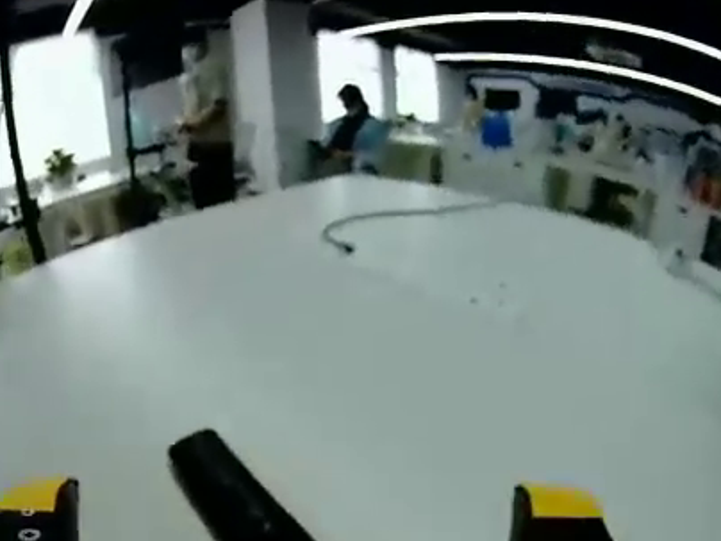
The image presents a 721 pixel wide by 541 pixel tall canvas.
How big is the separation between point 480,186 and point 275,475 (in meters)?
2.45

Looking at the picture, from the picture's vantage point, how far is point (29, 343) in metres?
0.31

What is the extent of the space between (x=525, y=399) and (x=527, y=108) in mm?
4769

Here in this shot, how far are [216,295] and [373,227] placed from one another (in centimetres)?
33.0

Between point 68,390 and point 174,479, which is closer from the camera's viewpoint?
point 174,479

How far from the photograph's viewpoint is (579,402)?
0.850 ft

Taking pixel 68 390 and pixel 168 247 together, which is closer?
pixel 68 390

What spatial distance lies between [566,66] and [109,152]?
559.4cm

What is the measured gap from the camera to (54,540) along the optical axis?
4.7 centimetres

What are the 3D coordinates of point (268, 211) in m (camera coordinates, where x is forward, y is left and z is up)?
(0.796, 0.196, 0.130)

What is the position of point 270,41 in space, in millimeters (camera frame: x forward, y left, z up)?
(2986, 728, 2150)

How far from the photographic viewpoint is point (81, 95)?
2558 mm

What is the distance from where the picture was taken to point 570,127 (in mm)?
3578

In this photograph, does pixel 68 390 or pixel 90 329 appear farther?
pixel 90 329

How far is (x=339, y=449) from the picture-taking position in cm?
22.5

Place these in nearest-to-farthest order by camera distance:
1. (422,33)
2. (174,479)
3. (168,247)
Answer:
(174,479), (168,247), (422,33)

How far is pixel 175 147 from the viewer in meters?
2.01

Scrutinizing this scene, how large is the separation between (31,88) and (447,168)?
3652 millimetres

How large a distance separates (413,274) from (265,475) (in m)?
0.33

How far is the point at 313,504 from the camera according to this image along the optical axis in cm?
18.4

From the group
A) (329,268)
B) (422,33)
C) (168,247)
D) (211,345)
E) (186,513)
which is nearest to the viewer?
(186,513)

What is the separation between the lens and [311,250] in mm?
559

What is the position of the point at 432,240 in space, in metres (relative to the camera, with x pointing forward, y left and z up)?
(0.608, -0.118, 0.050)
